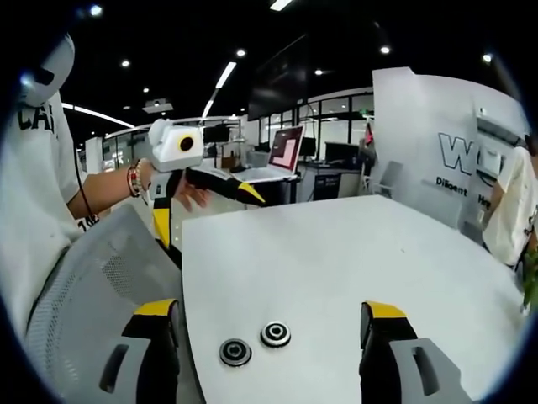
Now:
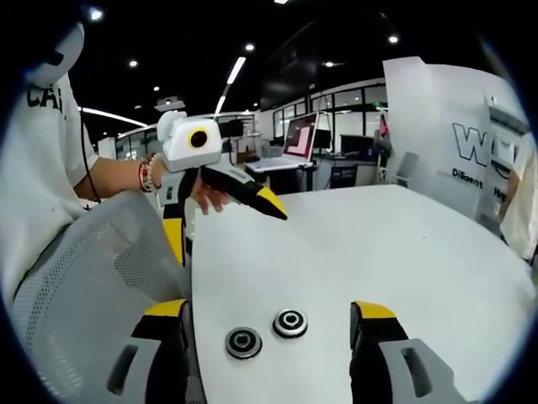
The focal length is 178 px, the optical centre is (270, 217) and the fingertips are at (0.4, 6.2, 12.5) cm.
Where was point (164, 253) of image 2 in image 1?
[152, 261]
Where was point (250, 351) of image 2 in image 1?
[242, 360]
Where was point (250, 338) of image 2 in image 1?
[241, 349]
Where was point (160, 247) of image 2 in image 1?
[149, 254]
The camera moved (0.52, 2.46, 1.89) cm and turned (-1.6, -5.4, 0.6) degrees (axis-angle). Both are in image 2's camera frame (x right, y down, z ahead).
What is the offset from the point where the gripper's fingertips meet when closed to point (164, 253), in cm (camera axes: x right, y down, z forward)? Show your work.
Match in image 1: (152, 261)
Lens distortion: too large to triangulate
Depth: about 28.0 cm
Right of the camera: about -19.4 cm
Down from the camera: about 6.7 cm
Offset = (right, down, depth) - fingertips = (-19.4, 6.7, 28.0) - (0.4, 6.2, 12.5) = (-19.8, 0.5, 15.5) cm
Would closing now pinch that exact spot? no
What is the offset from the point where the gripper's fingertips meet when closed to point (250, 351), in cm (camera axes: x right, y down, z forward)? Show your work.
Match in image 1: (242, 360)
Lens distortion: too large to triangulate
Depth: about 15.5 cm
Right of the camera: about -2.1 cm
Down from the camera: about 14.8 cm
Offset = (right, down, depth) - fingertips = (-2.1, 14.8, 15.5) - (0.4, 6.2, 12.5) = (-2.5, 8.6, 3.0) cm
Would closing now pinch that exact spot? no
